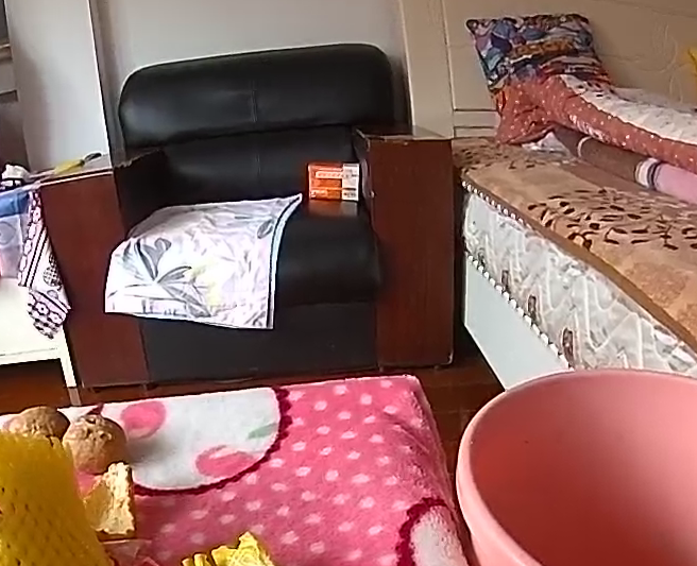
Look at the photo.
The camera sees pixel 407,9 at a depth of 1.85 metres.
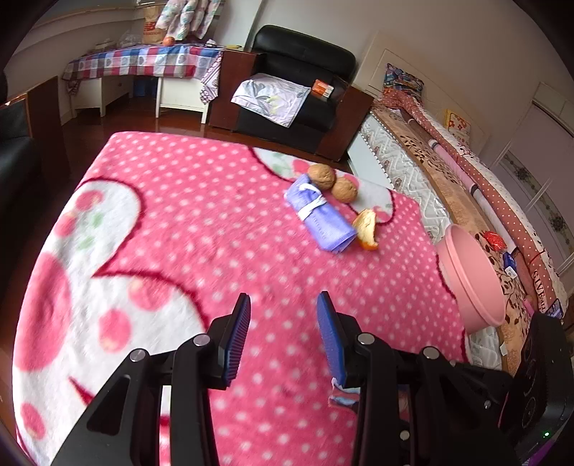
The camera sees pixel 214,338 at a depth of 0.08 metres.
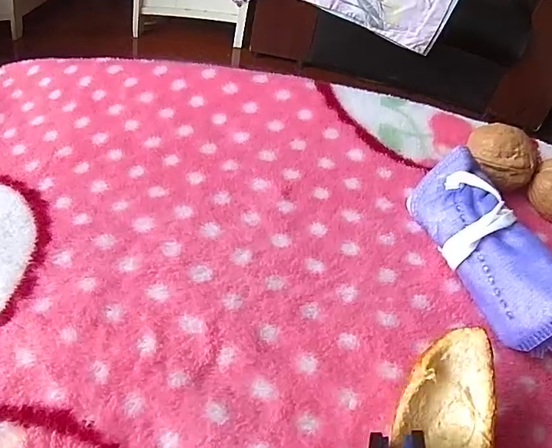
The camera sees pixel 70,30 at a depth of 1.52 metres.
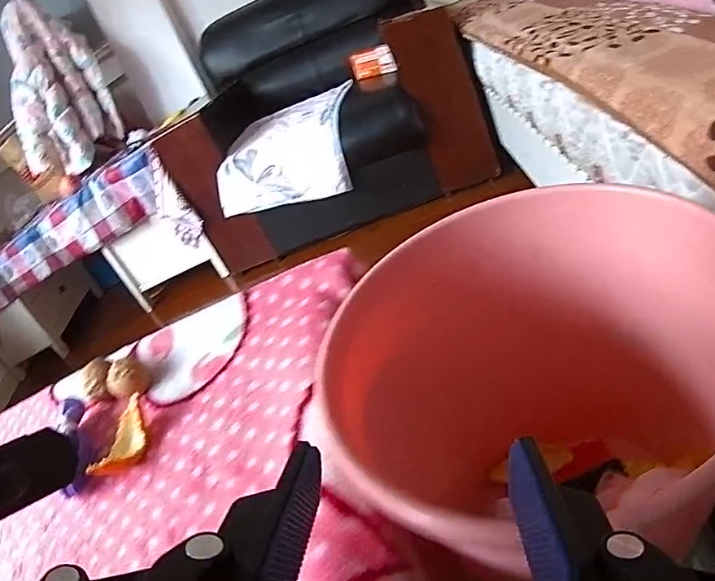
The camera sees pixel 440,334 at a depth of 0.31 metres.
